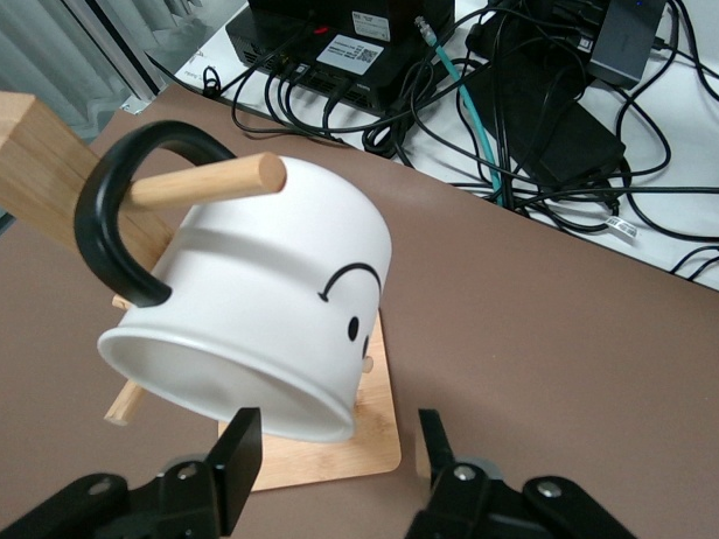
Q1. Which of the spot at pixel (133, 390) and the spot at pixel (245, 433) is the camera farther from? Reply in plain English.
A1. The spot at pixel (133, 390), I'd say.

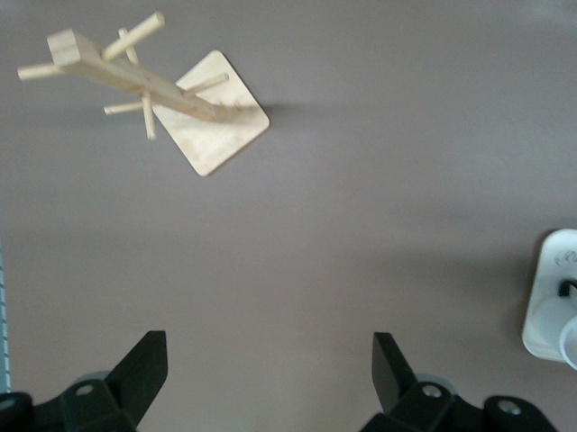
Q2. Which of the spot at pixel (362, 375) and the spot at pixel (541, 85) is the camera farther from? Reply in plain English.
A2. The spot at pixel (362, 375), I'd say.

